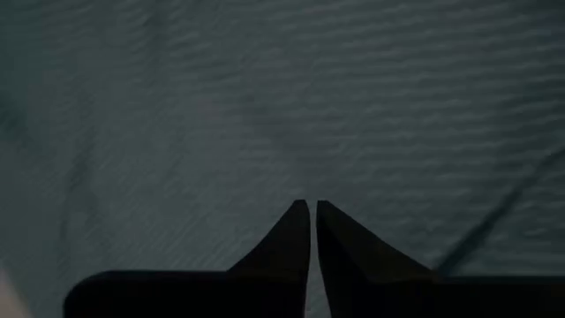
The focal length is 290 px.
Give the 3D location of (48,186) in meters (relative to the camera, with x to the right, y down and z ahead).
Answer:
(-0.193, 0.022, 0.234)

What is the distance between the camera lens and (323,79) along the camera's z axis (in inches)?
6.95

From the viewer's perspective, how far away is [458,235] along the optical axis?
0.16 meters

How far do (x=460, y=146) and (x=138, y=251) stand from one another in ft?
0.76

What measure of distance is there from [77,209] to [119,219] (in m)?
0.04

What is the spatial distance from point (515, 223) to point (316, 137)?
11.6 cm

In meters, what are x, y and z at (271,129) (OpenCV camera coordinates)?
(-0.007, -0.020, 0.187)

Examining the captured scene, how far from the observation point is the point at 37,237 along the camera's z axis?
0.819 feet

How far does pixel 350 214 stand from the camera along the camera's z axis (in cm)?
17.4

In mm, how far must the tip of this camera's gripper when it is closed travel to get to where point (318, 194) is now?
71

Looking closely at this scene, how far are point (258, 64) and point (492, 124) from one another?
14.1cm

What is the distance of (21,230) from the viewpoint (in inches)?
10.02

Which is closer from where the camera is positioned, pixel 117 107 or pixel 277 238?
pixel 277 238

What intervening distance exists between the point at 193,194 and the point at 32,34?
204 millimetres

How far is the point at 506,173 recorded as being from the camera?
5.92 inches

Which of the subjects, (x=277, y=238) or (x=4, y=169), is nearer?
(x=277, y=238)

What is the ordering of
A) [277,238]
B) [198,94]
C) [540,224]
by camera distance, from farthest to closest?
1. [198,94]
2. [540,224]
3. [277,238]

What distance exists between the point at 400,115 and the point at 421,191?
0.149 feet

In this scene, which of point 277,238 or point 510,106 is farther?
point 510,106

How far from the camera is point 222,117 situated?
19.6cm

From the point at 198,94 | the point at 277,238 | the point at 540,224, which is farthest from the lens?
the point at 198,94

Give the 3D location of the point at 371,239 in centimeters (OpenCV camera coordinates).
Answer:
(2.2, 2.0, 7.2)

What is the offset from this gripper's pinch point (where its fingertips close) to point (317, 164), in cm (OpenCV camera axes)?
(1.1, -1.6, 7.1)

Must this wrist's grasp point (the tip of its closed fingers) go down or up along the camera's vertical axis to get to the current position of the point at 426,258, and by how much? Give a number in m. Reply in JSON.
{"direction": "down", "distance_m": 0.037}

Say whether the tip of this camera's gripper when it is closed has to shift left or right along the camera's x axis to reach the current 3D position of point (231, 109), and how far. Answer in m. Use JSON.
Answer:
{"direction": "left", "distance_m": 0.045}

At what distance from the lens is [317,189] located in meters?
0.18

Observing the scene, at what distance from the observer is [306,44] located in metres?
0.18
